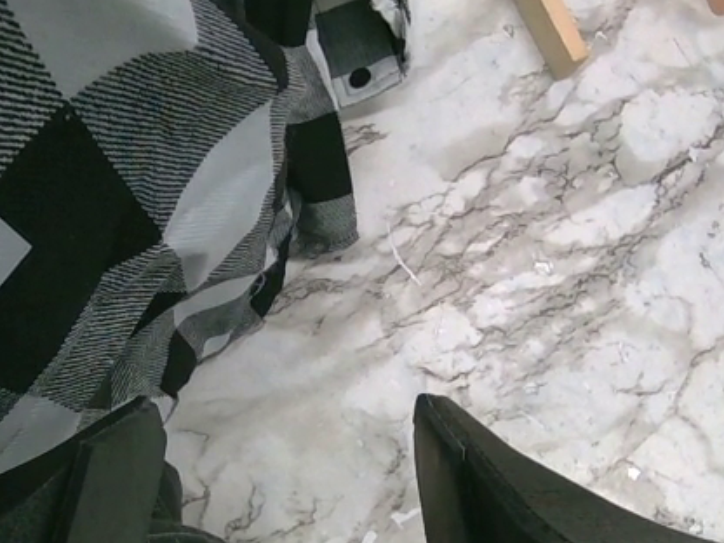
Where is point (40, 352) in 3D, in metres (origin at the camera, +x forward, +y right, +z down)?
(0.109, -0.053, 0.013)

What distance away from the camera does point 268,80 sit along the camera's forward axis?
128 millimetres

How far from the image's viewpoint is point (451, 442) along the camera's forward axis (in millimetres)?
111

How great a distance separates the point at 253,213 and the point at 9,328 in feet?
0.234

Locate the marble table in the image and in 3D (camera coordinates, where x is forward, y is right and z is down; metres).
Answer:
(627, 284), at (0.400, 0.151, 0.008)

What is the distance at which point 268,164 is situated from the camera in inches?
6.30

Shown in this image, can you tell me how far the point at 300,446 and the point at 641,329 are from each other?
0.204 meters

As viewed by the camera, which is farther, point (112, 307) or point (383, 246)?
point (383, 246)

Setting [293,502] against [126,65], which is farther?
[293,502]

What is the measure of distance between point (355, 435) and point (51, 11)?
11.94 inches

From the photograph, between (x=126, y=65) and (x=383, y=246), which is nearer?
(x=126, y=65)

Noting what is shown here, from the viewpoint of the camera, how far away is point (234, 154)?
0.460 feet

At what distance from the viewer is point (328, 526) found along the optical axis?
0.342 meters

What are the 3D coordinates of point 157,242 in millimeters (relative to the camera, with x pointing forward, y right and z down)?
(123, -37, -5)

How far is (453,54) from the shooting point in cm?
41.4

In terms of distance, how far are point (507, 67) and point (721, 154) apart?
0.141m

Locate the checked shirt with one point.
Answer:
(72, 195)

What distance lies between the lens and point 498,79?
41.5 centimetres

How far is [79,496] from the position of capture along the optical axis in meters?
0.091
